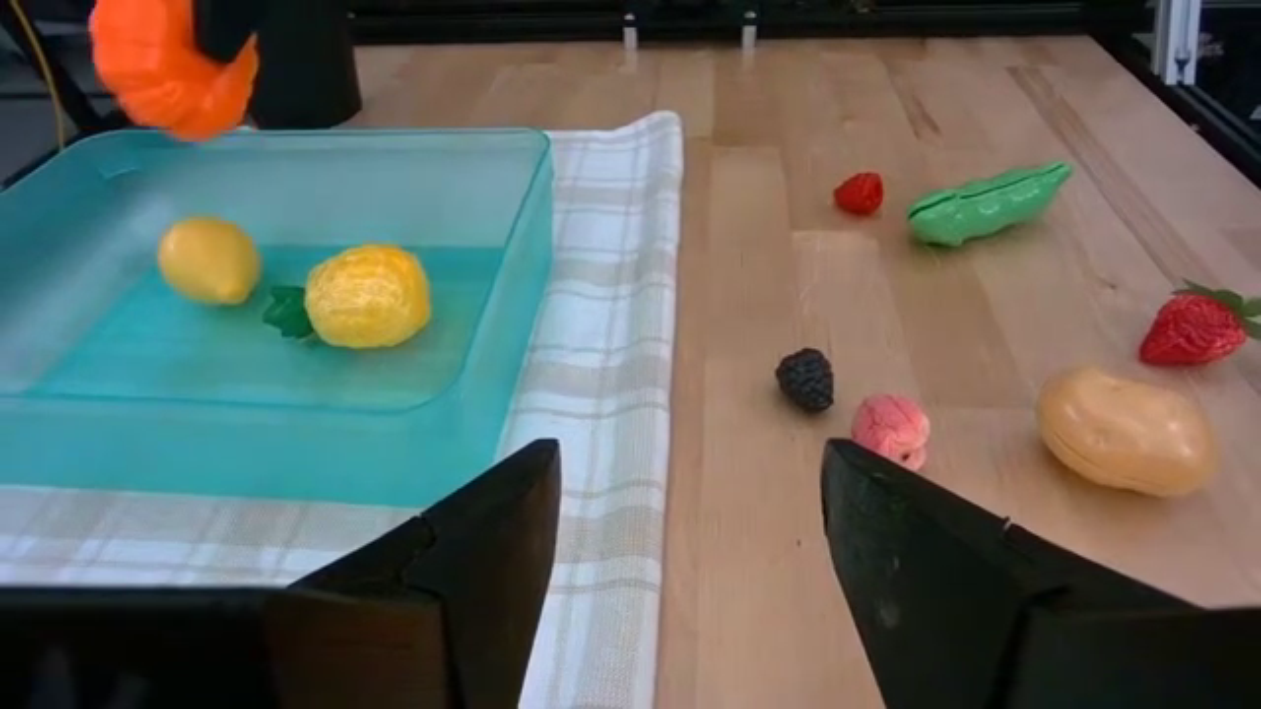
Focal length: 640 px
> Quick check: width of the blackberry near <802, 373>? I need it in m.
0.021 m
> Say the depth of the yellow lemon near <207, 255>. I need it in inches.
12.1 in
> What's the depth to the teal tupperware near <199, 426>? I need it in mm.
209 mm
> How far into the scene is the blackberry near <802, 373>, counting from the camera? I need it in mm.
264 mm
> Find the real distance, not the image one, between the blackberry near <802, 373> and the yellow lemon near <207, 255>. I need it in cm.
28.6 cm
